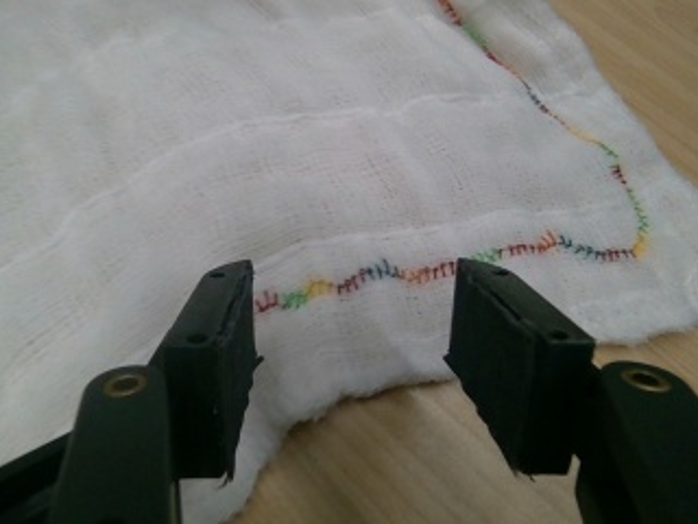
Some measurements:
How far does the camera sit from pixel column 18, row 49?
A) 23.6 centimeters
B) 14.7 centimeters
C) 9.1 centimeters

B

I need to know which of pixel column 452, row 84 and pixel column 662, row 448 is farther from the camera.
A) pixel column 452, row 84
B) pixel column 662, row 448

A

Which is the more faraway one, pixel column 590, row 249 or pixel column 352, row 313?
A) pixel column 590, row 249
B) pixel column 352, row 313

A

